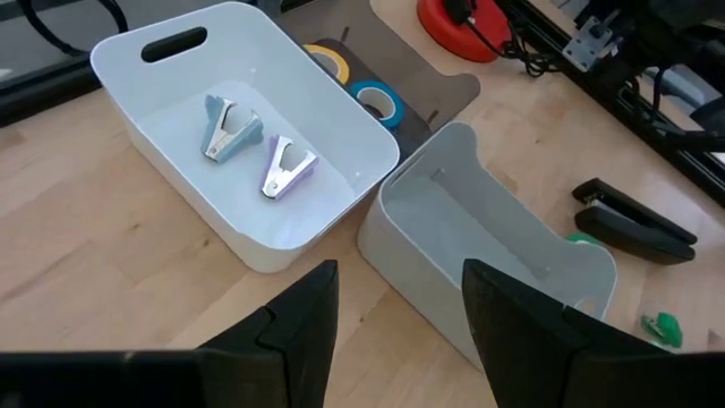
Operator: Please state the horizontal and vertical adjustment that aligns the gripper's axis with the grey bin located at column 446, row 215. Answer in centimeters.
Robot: Right by 7.2 centimetres / down by 8.1 centimetres
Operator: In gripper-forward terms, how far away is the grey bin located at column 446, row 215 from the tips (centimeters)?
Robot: Approximately 25.5 centimetres
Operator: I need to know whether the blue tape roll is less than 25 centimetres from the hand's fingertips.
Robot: No
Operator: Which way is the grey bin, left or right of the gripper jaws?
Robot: Right
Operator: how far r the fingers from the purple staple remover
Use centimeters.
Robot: Approximately 22.5 centimetres
